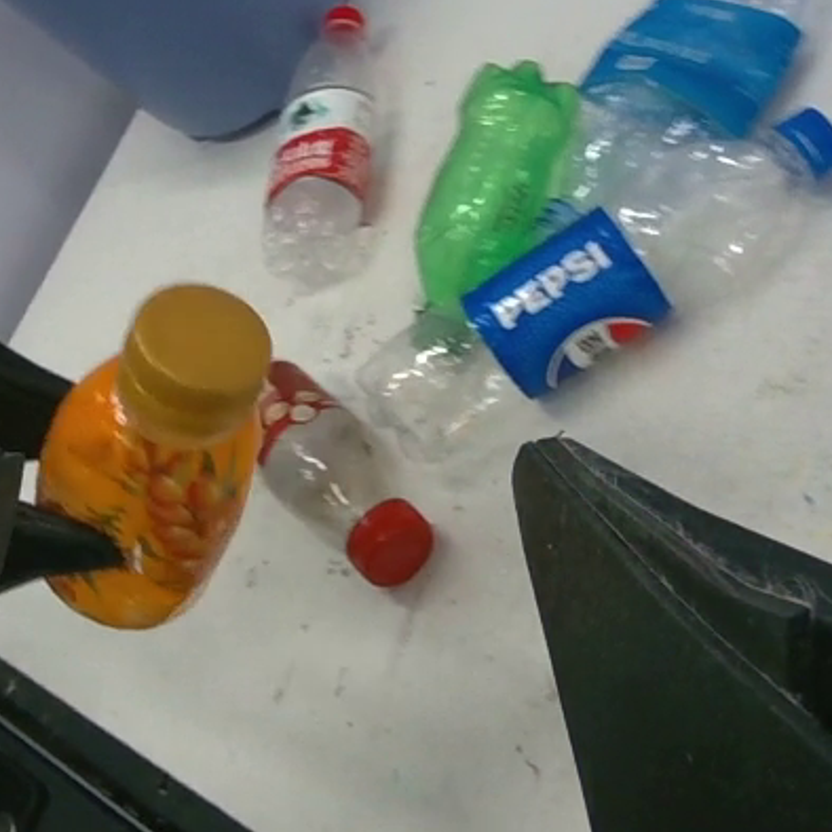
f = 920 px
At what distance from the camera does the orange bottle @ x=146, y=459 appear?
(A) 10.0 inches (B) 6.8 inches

A

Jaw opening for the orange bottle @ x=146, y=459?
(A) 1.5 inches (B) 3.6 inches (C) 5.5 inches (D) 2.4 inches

D

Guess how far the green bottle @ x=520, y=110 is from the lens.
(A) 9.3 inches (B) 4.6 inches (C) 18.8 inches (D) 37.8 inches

C

